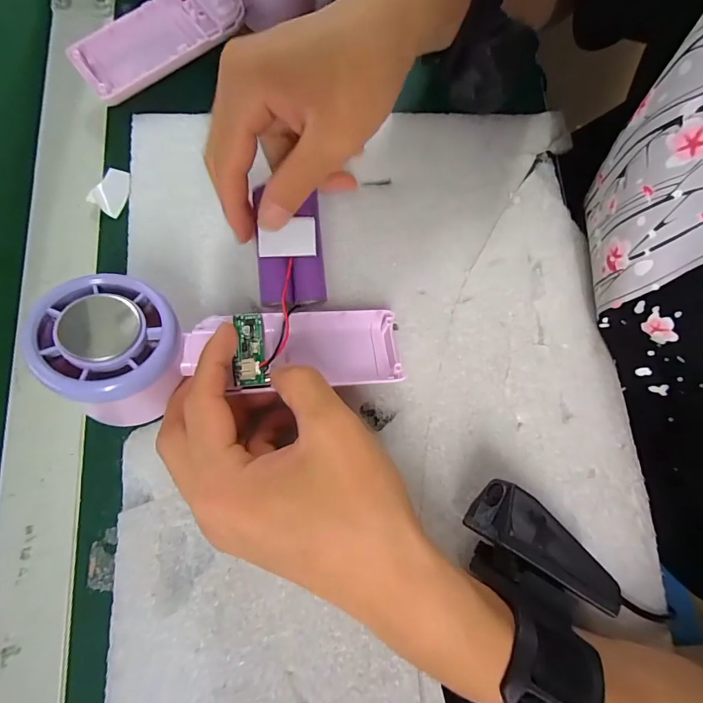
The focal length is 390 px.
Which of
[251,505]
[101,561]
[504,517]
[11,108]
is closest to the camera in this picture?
[251,505]

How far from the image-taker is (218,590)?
0.640ft

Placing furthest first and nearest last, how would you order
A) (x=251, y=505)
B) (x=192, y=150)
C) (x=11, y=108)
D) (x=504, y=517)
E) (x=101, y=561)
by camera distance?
1. (x=11, y=108)
2. (x=192, y=150)
3. (x=101, y=561)
4. (x=504, y=517)
5. (x=251, y=505)

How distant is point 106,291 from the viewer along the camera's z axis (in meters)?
0.17

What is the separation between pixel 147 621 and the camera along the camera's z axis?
18.7 cm

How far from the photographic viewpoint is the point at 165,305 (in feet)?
0.57

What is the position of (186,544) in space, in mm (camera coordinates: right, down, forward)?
(-84, 98, 201)

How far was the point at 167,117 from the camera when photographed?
0.24m

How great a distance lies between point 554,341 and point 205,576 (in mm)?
228

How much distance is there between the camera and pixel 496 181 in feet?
0.83

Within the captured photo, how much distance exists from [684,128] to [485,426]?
163 mm

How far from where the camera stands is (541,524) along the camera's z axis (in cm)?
17.7

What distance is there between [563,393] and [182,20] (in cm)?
33.2

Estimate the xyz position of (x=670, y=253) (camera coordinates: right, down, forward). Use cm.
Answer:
(15.1, -4.7, 18.7)

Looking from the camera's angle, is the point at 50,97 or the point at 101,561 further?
the point at 50,97

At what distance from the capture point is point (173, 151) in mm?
243

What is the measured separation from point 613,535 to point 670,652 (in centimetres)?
5.3

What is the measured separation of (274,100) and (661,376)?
9.70 inches

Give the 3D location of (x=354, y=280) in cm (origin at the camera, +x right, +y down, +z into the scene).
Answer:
(0.2, -4.2, 23.7)

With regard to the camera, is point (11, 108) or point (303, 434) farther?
point (11, 108)

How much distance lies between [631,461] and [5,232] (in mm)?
908

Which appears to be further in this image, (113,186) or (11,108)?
(11,108)

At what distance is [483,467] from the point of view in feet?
0.71
